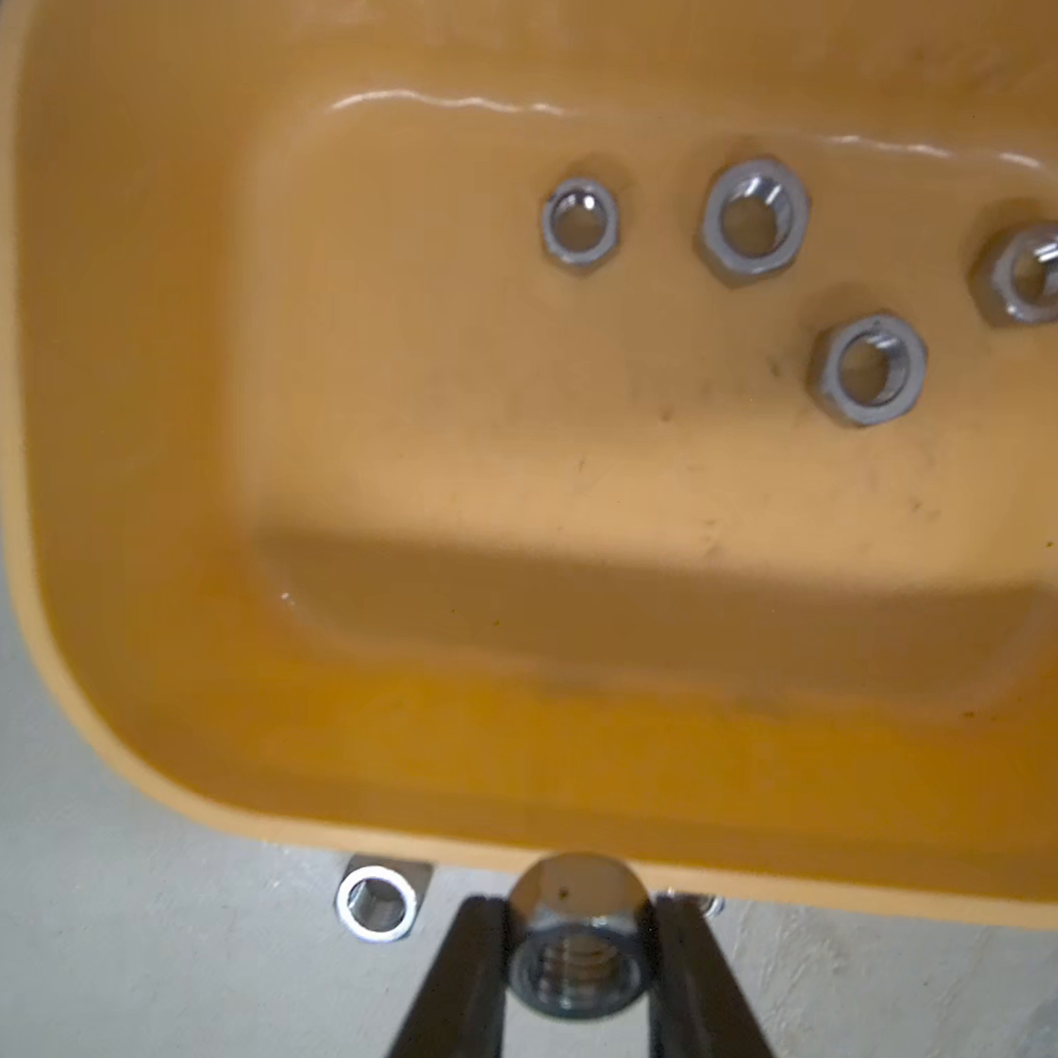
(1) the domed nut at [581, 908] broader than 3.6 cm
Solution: No
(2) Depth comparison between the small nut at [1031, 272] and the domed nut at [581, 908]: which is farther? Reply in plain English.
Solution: The small nut.
